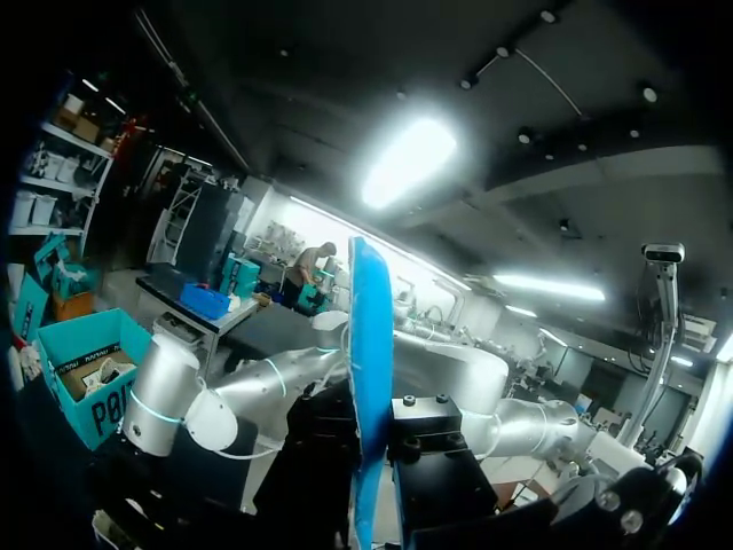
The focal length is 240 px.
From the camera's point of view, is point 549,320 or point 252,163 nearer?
point 252,163

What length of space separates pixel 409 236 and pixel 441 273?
3.570 feet

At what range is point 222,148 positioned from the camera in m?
3.387

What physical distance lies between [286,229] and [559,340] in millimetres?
6958

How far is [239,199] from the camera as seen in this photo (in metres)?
1.526

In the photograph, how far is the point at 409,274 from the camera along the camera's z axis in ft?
16.682

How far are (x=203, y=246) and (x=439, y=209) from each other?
2919mm

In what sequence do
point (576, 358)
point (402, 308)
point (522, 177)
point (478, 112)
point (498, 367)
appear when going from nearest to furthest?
point (498, 367), point (402, 308), point (478, 112), point (522, 177), point (576, 358)

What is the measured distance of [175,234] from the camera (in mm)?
2473

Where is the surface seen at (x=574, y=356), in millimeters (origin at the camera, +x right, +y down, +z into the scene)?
(4992, 1844, 4521)

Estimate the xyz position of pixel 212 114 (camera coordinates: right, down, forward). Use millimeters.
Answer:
(-2497, -2554, 2253)

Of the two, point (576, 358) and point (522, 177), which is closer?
point (522, 177)

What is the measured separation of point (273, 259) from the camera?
4.425 m

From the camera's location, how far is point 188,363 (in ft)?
0.824

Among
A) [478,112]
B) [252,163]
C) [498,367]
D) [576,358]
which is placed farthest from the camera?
[576,358]

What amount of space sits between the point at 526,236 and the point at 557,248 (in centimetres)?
50.1

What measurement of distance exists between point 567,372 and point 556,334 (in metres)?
1.113

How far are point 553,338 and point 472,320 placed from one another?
7.666 feet

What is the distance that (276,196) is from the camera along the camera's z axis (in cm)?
448.4

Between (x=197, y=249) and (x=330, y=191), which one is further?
(x=330, y=191)

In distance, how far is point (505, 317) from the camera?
17.624 ft

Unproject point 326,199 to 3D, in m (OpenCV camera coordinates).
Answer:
(-1.039, -1.677, 4.486)

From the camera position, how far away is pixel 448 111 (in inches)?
63.88
